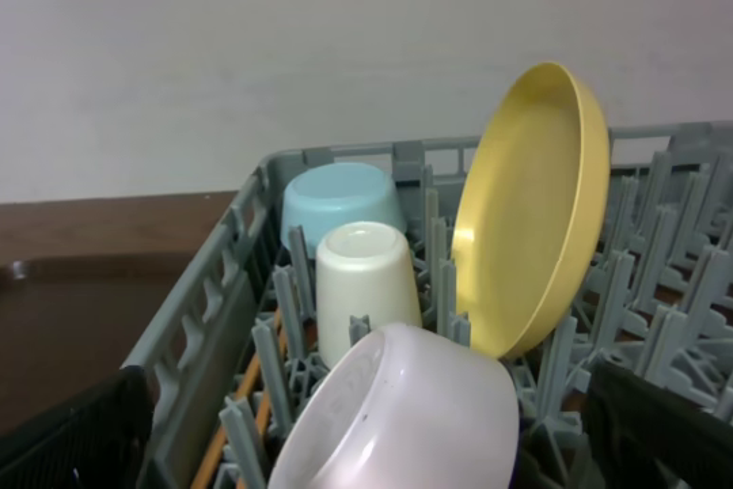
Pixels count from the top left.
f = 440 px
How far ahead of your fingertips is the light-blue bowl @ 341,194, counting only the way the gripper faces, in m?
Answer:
Looks like 0.275 m.
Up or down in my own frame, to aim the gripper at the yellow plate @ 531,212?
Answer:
To aim directly at the yellow plate @ 531,212, the end effector must shift, in its own frame, down.
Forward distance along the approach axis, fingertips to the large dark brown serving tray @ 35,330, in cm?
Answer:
25.5 cm forward.
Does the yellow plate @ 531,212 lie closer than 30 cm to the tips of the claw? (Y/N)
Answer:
Y.
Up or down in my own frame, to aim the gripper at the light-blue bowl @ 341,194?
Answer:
In the tool frame, the vertical direction toward the light-blue bowl @ 341,194 is down.
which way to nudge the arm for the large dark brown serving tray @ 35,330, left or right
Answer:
Left.
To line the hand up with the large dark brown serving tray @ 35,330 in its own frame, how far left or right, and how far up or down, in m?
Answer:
The gripper should go 0.297 m left and 0.168 m down.
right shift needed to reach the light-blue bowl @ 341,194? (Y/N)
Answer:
N.
